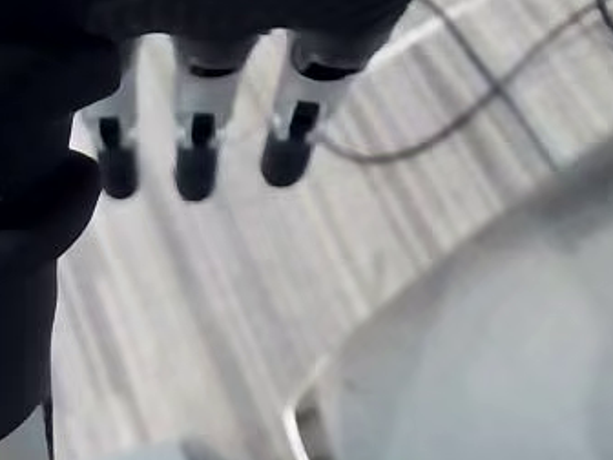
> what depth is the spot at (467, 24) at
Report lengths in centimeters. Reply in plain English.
The camera sees the spot at (467, 24) at a depth of 61.2 cm.
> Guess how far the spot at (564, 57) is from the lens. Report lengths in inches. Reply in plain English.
Along the camera's viewing axis, the spot at (564, 57) is 22.9 in out.
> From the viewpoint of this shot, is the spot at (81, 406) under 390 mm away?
No
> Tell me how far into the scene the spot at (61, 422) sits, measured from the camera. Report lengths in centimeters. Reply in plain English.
The camera is separated from the spot at (61, 422) by 66.2 cm.
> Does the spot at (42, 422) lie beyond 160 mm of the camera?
No
